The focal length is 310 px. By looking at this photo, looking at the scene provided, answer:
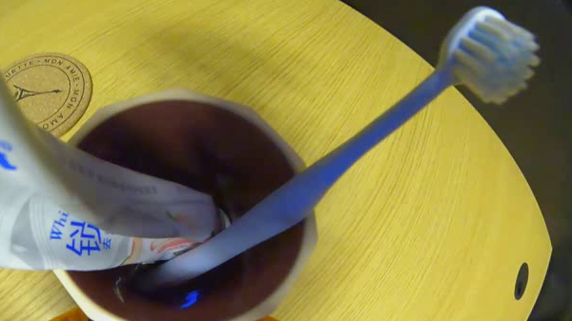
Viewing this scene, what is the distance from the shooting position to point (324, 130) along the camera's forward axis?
25.5 cm

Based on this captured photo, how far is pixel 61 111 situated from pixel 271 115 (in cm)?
16.4

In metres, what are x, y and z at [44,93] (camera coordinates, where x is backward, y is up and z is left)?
(-0.179, 0.064, 0.183)

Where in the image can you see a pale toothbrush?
(386,120)

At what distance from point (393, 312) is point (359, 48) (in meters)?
0.297

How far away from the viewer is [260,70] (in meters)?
0.255

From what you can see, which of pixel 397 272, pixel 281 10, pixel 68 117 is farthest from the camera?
pixel 281 10

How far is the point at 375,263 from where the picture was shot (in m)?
0.229

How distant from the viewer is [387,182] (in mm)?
262

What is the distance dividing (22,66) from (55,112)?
76 millimetres

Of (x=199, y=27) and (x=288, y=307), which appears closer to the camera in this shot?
(x=288, y=307)

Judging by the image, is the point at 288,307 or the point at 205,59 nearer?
the point at 288,307

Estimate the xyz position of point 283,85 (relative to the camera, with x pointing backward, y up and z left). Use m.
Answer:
(-0.257, 0.072, -0.001)

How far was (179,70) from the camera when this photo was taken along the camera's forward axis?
0.229 m

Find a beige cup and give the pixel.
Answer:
[284, 154]

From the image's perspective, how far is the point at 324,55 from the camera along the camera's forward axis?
296 millimetres

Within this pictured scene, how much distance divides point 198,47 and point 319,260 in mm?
220

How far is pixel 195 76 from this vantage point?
0.757ft

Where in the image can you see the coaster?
(48, 91)

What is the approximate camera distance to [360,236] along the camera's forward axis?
0.231 m
